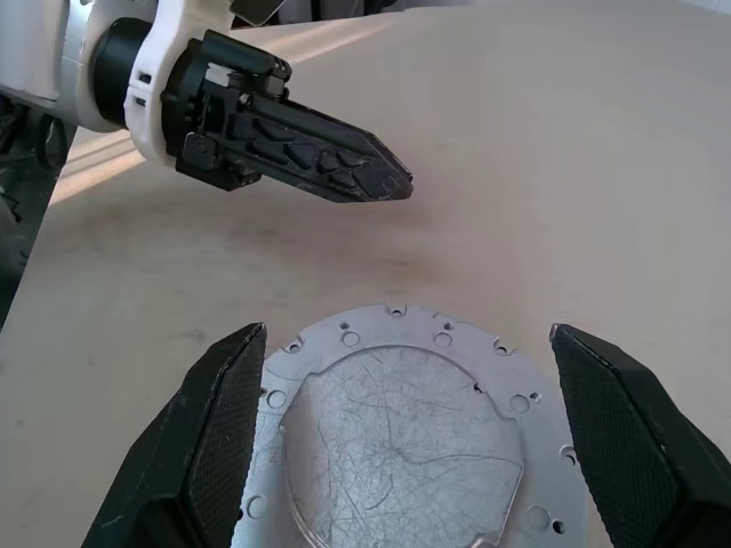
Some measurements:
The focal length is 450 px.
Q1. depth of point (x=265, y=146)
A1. Point (x=265, y=146) sits about 16.2 centimetres away.

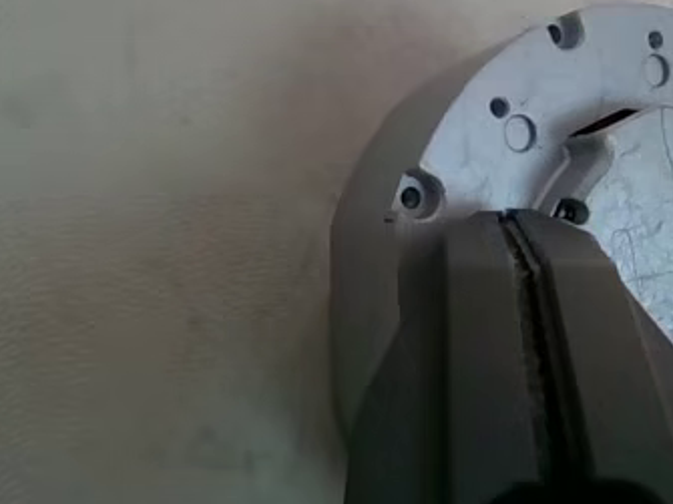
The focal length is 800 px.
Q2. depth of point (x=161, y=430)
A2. Point (x=161, y=430) sits about 10.4 centimetres away.

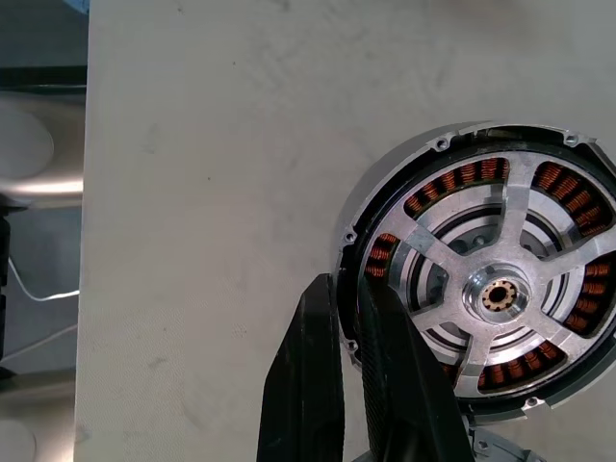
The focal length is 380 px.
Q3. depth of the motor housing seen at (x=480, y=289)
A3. The motor housing seen at (x=480, y=289) sits about 9.3 centimetres away.

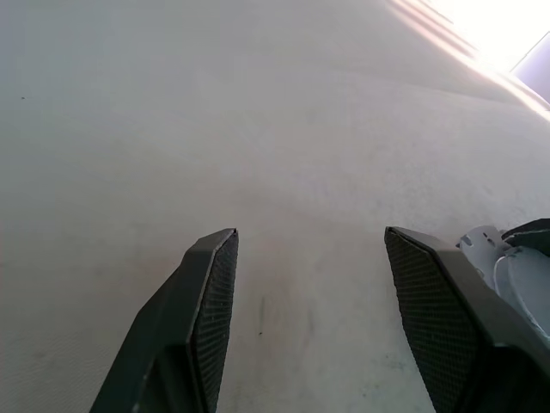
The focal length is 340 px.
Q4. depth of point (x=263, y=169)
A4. Point (x=263, y=169) sits about 17.0 centimetres away.

